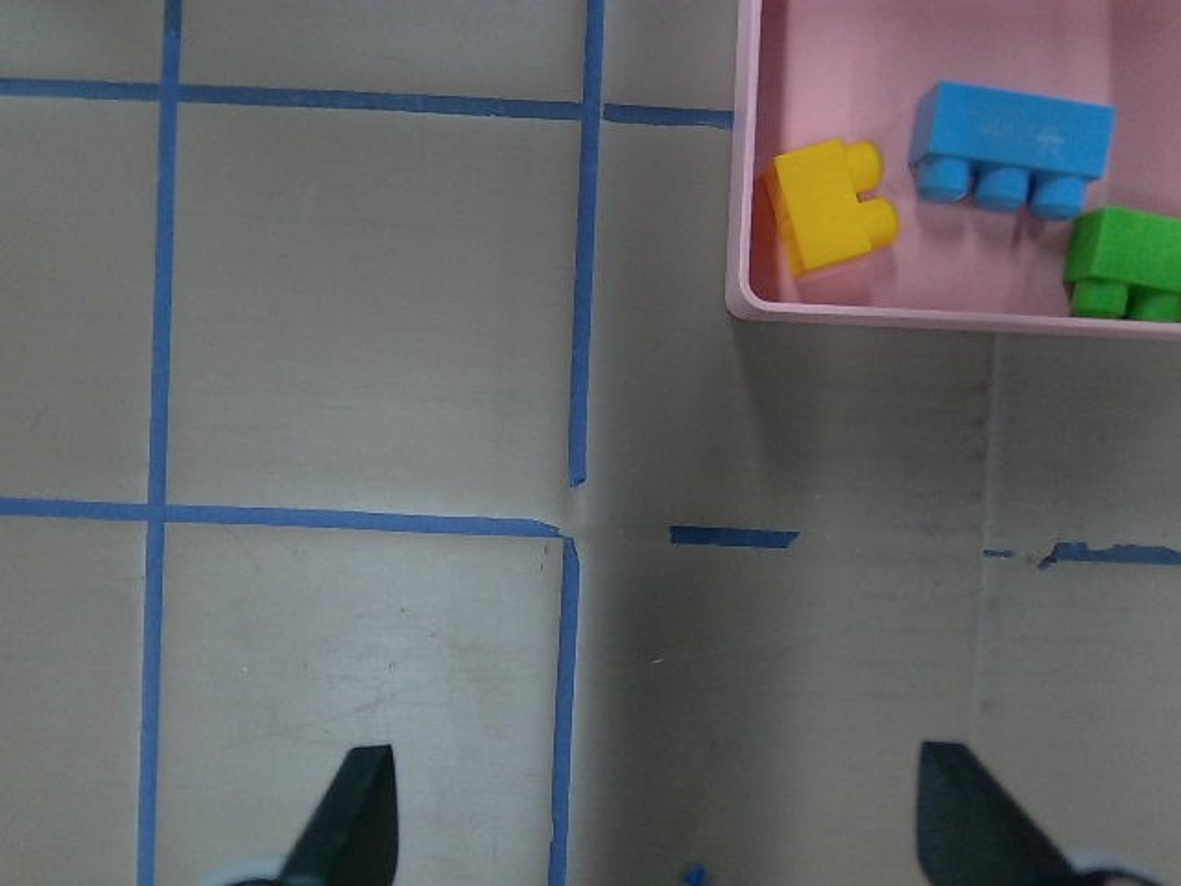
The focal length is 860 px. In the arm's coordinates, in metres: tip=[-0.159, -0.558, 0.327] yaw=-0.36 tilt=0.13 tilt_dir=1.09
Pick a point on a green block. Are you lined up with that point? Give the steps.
Green block: at (1126, 250)
Where the gripper would land: (613, 553)
Offset right in the image ≈ 0.277 m
Offset up in the image ≈ 0.161 m
Image right, in the arm's axes = (cos(yaw), sin(yaw)) = (cos(-0.36), sin(-0.36)) = (0.936, -0.352)
Image up, in the arm's axes = (-sin(yaw), cos(yaw)) = (0.352, 0.936)
Move = offset right * image right + offset up * image up = 0.277 * (0.936, -0.352) + 0.161 * (0.352, 0.936) = (0.316, 0.053) m
Goal = tip + move = (-0.159, -0.558) + (0.316, 0.053) = (0.157, -0.505) m
Distance to move = sqrt(0.316^2 + 0.053^2) = 0.320 m
Lined up (within 0.02 m)? 0.320 >= 0.02, so no
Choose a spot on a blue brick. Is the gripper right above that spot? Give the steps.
Blue brick: at (1026, 148)
Where the gripper would land: (613, 553)
Offset right in the image ≈ 0.222 m
Offset up in the image ≈ 0.215 m
Image right, in the arm's axes = (cos(yaw), sin(yaw)) = (cos(-0.36), sin(-0.36)) = (0.936, -0.352)
Image up, in the arm's axes = (-sin(yaw), cos(yaw)) = (0.352, 0.936)
Move = offset right * image right + offset up * image up = 0.222 * (0.936, -0.352) + 0.215 * (0.352, 0.936) = (0.283, 0.123) m
Goal = tip + move = (-0.159, -0.558) + (0.283, 0.123) = (0.124, -0.435) m
Distance to move = sqrt(0.283^2 + 0.123^2) = 0.309 m
Lined up (within 0.02 m)? 0.309 >= 0.02, so no
